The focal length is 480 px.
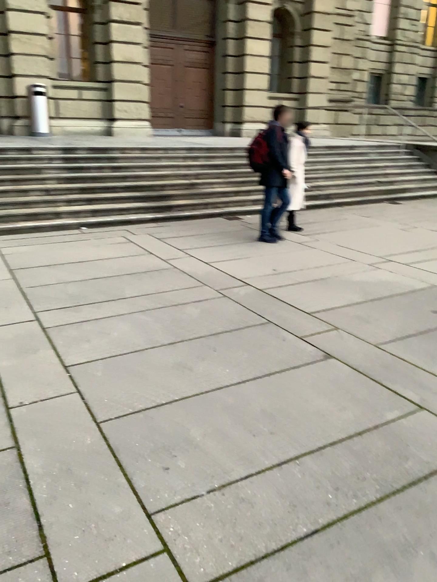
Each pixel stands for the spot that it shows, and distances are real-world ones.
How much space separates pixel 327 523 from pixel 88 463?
1093 mm

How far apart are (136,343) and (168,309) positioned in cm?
71

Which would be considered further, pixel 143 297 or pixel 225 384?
pixel 143 297

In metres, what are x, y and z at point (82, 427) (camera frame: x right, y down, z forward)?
(-0.71, 0.75, 2.52)

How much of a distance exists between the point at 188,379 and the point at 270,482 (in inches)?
39.8

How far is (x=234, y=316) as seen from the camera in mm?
4066

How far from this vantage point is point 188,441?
2432 mm

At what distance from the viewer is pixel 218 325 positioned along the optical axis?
3.88 metres

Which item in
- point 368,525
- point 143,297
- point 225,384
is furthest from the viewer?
point 143,297

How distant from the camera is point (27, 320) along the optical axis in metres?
3.92

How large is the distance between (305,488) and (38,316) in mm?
2741

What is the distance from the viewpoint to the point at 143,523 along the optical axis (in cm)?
191

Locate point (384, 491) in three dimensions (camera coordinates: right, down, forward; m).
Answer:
(0.73, 0.90, 2.11)

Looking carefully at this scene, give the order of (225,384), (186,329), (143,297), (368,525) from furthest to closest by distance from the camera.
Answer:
(143,297), (186,329), (225,384), (368,525)

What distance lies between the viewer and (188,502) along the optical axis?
6.64ft

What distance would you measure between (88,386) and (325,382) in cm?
146

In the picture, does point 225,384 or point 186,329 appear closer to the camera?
point 225,384

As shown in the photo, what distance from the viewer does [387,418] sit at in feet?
8.66

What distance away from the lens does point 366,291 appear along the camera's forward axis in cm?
473

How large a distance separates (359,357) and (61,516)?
2.20m

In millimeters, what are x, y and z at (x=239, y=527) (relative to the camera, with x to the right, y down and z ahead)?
(84, 960, 1906)

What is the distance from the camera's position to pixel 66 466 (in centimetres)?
223
